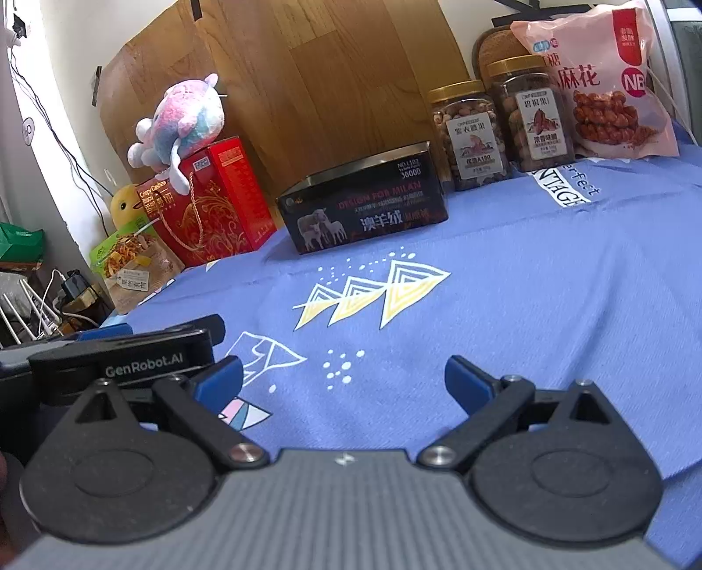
Question: Give the depth of pixel <191, 312> relative to the camera. Roughly is fine.
Answer: 401 mm

Question: Calculate the distance from pixel <484, 31> to pixel <589, 165>. Roughly is fine.
Answer: 277 mm

Question: How far is pixel <372, 494> away from pixel <378, 344>? Roughly is fine.
Answer: 181 mm

Question: What's the distance to pixel <159, 55> from the camera position? Roughly is fine.
Answer: 474 mm

Question: What distance is pixel <589, 318> from the camera at? Roughly is fine.
Answer: 159 mm

Question: depth from camera for pixel <378, 344>
Roughly is fine.
Answer: 226 mm

